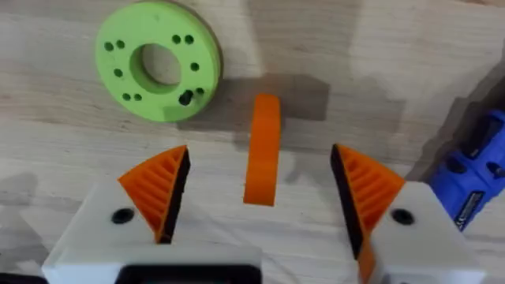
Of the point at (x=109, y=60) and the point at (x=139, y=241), the point at (x=109, y=60) is lower.
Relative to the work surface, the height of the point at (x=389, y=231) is 15.9 cm.
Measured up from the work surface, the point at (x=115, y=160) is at 0.0 cm.
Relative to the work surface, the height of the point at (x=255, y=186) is 8.3 cm.
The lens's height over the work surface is 22.1 cm.
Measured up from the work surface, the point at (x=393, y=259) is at 17.0 cm.
